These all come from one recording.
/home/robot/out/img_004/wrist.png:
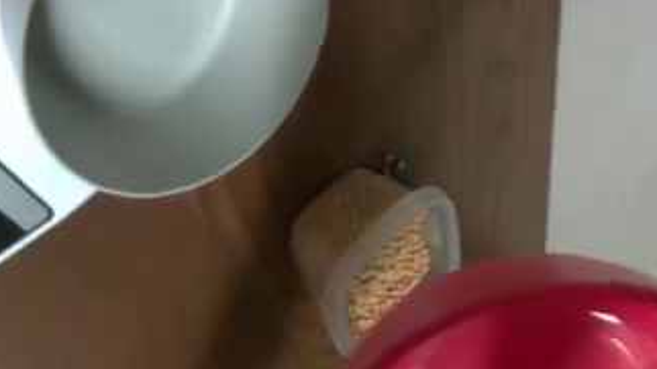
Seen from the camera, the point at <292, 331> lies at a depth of 56 centimetres.
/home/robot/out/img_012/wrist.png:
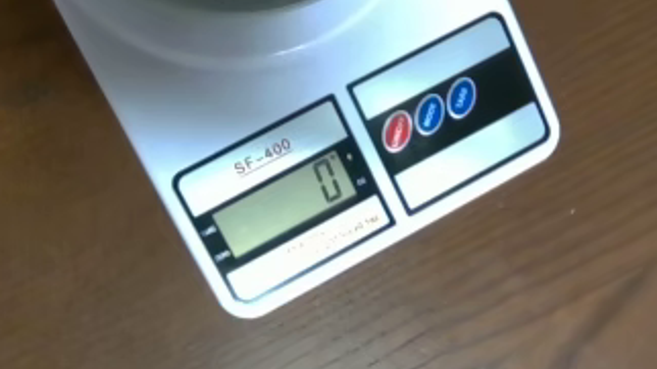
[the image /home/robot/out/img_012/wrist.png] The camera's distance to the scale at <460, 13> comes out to 26 centimetres.
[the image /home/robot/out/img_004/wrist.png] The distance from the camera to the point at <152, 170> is 26 centimetres.
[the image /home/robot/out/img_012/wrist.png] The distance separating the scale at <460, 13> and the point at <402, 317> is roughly 12 centimetres.
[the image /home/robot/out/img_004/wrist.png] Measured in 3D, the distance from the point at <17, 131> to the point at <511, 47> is 41 centimetres.
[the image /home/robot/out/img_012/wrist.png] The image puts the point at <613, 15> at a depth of 29 centimetres.
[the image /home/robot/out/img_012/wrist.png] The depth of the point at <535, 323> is 28 centimetres.
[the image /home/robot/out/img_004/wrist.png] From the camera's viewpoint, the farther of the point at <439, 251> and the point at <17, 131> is the point at <439, 251>.
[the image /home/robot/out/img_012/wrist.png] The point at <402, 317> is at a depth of 27 centimetres.
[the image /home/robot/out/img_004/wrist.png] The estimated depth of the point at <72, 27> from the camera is 24 centimetres.
